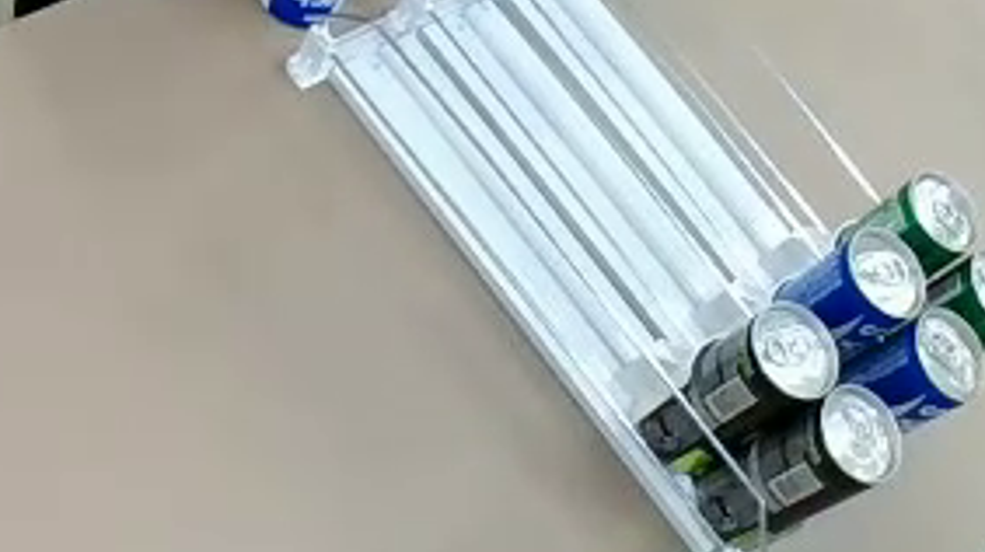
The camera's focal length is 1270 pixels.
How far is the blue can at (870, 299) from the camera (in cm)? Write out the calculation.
Real size: about 5.3 cm
Edges: (827, 256), (898, 327)
Apparent size = sqrt((898 - 827)^2 + (327 - 256)^2) = 100 px
Depth = focal length * real size / apparent size = 1270 * 5.3 / 100 = 67.3 cm
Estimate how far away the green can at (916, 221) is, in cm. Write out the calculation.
Real size: about 5.0 cm
Edges: (894, 194), (952, 264)
Apparent size = sqrt((952 - 894)^2 + (264 - 194)^2) = 91 px
Depth = focal length * real size / apparent size = 1270 * 5.0 / 91 = 69.8 cm
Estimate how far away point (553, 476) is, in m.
0.665
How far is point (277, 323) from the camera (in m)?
0.638
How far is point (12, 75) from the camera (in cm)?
63.2
